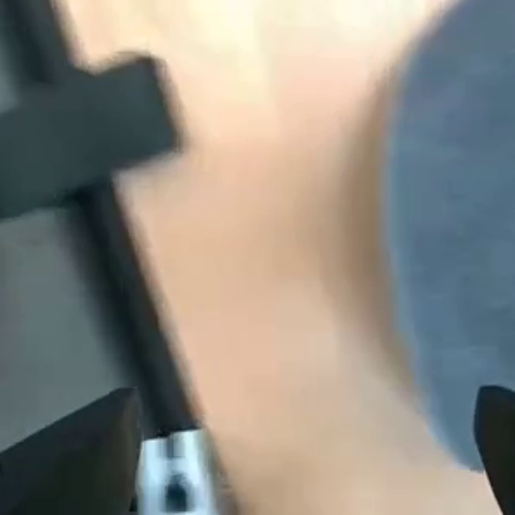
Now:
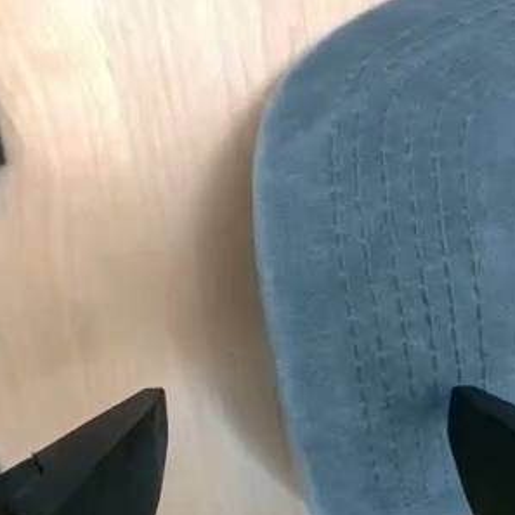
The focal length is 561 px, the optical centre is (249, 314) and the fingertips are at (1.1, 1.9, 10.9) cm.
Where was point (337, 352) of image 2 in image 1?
[455, 302]
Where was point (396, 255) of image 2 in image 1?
out of view
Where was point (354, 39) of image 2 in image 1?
out of view
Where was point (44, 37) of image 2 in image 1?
[210, 38]
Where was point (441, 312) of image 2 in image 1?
out of view
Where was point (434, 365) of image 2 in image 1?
out of view
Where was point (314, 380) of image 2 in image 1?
[432, 326]
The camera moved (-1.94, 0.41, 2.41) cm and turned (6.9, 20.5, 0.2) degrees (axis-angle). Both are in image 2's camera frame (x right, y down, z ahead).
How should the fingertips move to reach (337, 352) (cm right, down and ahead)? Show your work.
In image 1: (455, 302)
Lens distortion: small
Corrected for the turn = (455, 302) rotated by (-6.9, -20.5, -0.2) degrees = (246, 369)
Disparity in x = 246 - 337 = -91 px
Pixels from centre = 246 - 249 = -3 px
Depth = (focal length * move right - pixels from centre * move ahead) / disparity = (561 * (-1.94) - (-3) * 2.41) / (-91) = (-1088.34 - (-7.23)) / (-91) = -1081.11 / (-91) = 11.9 cm
Right of the camera = (x - centre x) * depth / focal length = (337 - 249) * 11.9 / 561 = 1.9 cm
Down from the camera = (y - centre y) * depth / focal length = (352 - 314) * 11.9 / 561 = 0.8 cm
Offset = (right, down, depth) - fingertips = (1.9, 0.8, 11.9) - (1.1, 1.9, 10.9) = (0.8, -1.1, 1.0) cm
Would the fingertips close on that exact spot? maybe
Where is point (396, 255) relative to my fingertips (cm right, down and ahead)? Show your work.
In image 1: out of view, so can't triangulate
Depth ≈ 11.1 cm
Right of the camera = (x - centre x) * depth / focal length = (396 - 249) * 11.1 / 561 = 2.9 cm
Down from the camera = (y - centre y) * depth / focal length = (255 - 314) * 11.1 / 561 = -1.2 cm
Offset = (right, down, depth) - fingertips = (2.9, -1.2, 11.1) - (1.1, 1.9, 10.9) = (1.8, -3.1, 0.2) cm
Would the fingertips close on that exact spot? no
